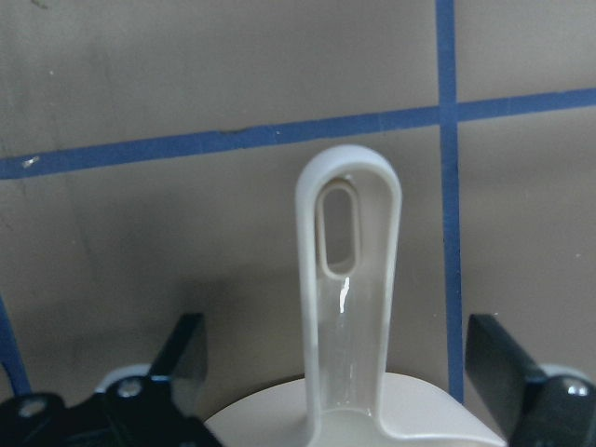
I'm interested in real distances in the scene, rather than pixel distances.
pixel x=523, y=180 to pixel x=53, y=62 dist	9.5 inches
camera-to-pixel x=410, y=127 distance	8.6 inches
pixel x=400, y=258 to pixel x=244, y=28 depth separation	1.4 inches
pixel x=337, y=96 depth value	8.3 inches
